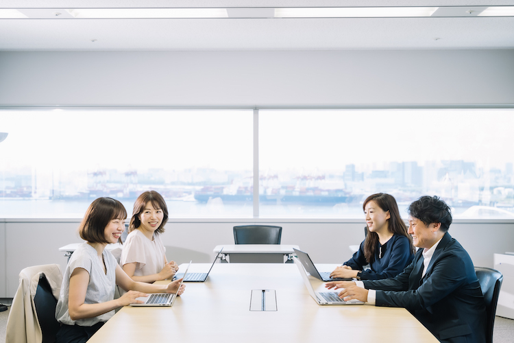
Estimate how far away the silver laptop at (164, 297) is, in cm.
225.4
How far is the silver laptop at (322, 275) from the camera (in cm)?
265.4
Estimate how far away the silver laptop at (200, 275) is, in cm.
278.3
